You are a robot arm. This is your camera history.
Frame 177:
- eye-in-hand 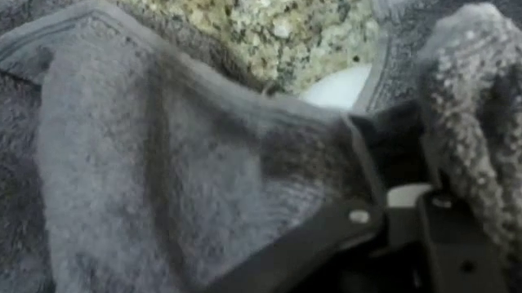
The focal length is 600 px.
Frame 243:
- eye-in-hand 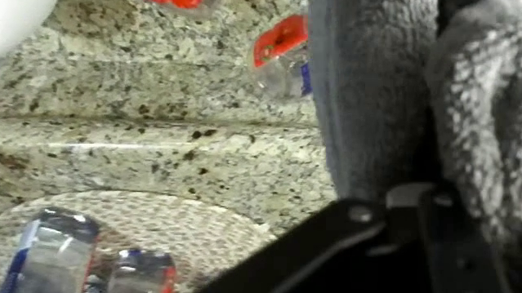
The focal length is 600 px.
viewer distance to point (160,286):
0.669 metres.
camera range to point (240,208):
0.608 metres.
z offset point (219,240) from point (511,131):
0.535 metres.
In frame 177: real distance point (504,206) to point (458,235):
0.023 metres.
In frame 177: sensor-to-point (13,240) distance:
0.323 metres.
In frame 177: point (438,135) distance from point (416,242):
0.030 metres.
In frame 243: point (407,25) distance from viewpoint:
0.134 metres.
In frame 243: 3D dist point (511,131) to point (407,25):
0.034 metres.
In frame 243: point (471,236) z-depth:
0.107 metres.
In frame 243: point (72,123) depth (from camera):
0.572 metres.
